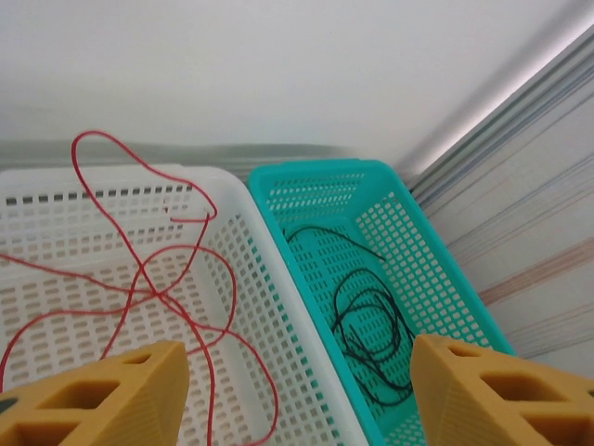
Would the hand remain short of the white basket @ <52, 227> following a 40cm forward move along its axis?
no

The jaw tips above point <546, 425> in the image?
yes

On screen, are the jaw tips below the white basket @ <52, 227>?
yes

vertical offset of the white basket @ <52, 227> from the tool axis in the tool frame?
down by 7.1cm

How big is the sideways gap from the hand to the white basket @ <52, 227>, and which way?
left by 21.3cm

